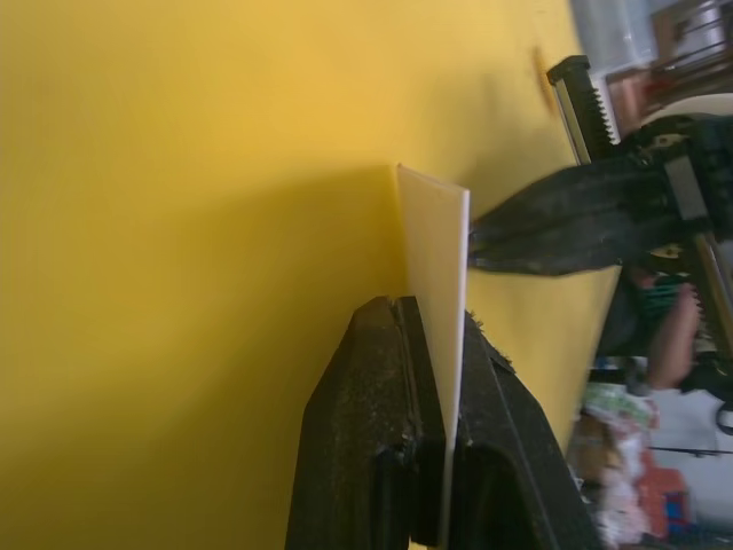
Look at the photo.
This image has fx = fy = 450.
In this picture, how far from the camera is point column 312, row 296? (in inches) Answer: Around 3.4 inches.
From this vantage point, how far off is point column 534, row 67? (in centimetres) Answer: Around 23.9 centimetres.
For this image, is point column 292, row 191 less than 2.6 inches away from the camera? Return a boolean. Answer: False
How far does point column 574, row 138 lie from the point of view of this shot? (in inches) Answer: Around 6.7 inches.
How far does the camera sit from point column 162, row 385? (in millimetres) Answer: Around 66 millimetres.
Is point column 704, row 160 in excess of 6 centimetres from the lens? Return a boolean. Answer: True
